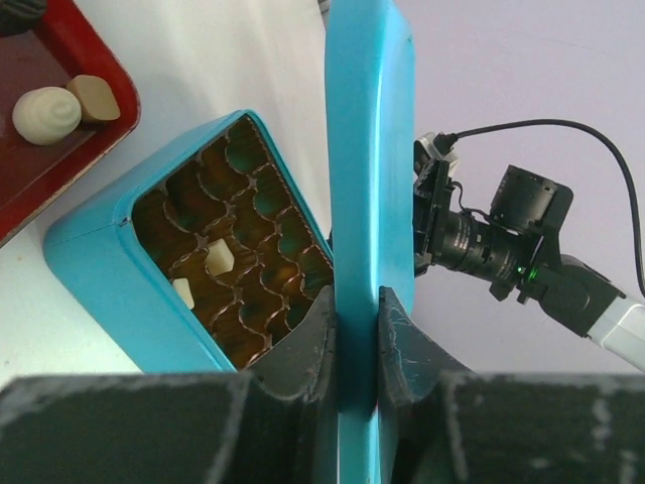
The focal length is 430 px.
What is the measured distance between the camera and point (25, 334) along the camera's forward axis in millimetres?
220

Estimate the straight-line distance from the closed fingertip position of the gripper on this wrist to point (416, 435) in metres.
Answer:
0.101

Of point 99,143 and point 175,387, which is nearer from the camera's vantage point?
point 175,387

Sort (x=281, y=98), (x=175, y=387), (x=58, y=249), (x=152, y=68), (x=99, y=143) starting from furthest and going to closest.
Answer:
1. (x=281, y=98)
2. (x=152, y=68)
3. (x=99, y=143)
4. (x=58, y=249)
5. (x=175, y=387)

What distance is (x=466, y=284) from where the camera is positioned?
76.8cm

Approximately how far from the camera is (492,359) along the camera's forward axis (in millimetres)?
763

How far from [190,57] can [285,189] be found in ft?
0.474

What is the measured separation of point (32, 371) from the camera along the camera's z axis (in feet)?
0.719

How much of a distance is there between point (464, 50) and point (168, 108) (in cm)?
57.6

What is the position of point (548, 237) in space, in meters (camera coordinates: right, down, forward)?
(0.217, -0.005, 0.396)

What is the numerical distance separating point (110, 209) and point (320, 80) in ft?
1.764

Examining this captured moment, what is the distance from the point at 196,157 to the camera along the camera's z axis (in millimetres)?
287

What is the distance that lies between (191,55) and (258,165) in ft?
0.403

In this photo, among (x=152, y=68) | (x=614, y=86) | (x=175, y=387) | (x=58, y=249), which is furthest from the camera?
(x=614, y=86)

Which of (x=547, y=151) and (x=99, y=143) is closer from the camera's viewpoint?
(x=99, y=143)

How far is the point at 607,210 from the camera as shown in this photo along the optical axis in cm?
66.8

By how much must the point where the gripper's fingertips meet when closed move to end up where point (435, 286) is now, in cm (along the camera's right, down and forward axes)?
(19.9, 6.5, 64.1)

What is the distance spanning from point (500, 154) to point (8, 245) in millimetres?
697

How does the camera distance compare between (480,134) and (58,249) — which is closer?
(58,249)

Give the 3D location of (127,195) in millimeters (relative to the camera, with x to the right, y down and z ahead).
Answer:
(-97, -24, 227)

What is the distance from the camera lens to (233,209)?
12.36 inches

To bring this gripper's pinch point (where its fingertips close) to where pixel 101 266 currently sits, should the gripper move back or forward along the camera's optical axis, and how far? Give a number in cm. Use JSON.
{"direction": "forward", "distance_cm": 7.7}

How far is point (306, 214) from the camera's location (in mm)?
394

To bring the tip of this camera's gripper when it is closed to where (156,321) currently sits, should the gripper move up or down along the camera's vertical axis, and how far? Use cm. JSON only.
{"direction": "down", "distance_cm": 2.4}

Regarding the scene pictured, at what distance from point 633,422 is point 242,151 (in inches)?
13.65

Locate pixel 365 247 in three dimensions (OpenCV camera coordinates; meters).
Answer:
(0.011, 0.001, 0.106)

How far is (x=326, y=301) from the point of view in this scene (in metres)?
0.124
